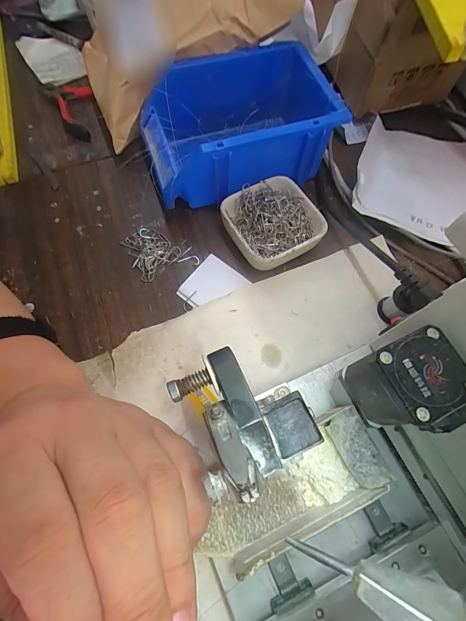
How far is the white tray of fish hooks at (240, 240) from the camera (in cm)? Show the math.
Endpoints: (235, 245), (311, 202)
Actual size ≈ 8.6 cm
Apparent size = √((311 − 235)² + (245 − 202)²) = 87 px
Focal length ≈ 310 px
Distance = focal length × actual size / apparent size = 310 × 8.6 / 87 = 30.6 cm
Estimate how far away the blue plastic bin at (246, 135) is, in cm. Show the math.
Endpoints: (145, 146), (344, 103)
Actual size ≈ 20.9 cm
Apparent size = √((344 − 145)² + (146 − 103)²) = 204 px
Distance = focal length × actual size / apparent size = 310 × 20.9 / 204 = 31.8 cm
